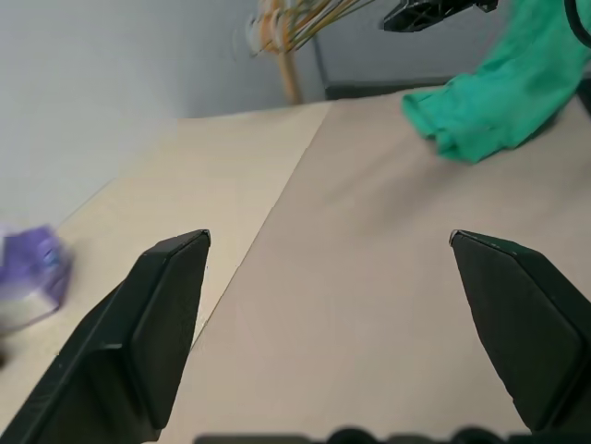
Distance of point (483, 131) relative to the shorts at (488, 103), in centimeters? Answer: 5.6 cm
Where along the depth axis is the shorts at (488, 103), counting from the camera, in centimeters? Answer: 47.5 cm
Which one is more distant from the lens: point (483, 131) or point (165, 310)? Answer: point (483, 131)
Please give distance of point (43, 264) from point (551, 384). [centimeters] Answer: 53.4 cm
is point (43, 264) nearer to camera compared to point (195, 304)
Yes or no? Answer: no
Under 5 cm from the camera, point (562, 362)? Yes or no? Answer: no
